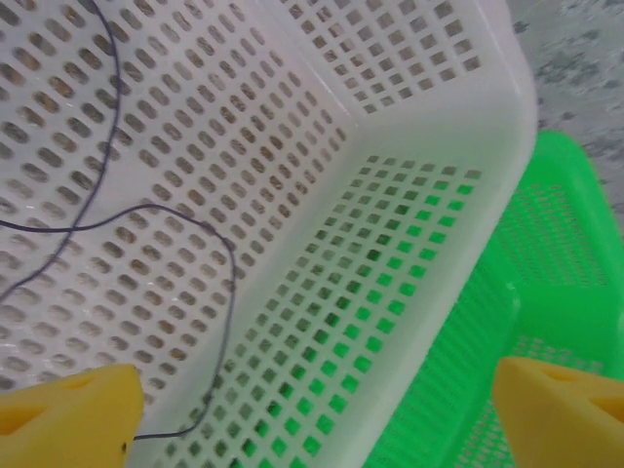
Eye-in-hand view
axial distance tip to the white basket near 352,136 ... 7.5 inches.
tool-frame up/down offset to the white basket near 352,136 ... Up by 0.9 inches.
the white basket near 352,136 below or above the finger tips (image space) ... Above.
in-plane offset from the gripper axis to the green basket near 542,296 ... Right by 8.8 inches; down by 5.5 inches.
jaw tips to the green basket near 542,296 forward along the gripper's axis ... 9.3 inches.
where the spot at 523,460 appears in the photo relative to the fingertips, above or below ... Below.
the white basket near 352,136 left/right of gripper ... Right.
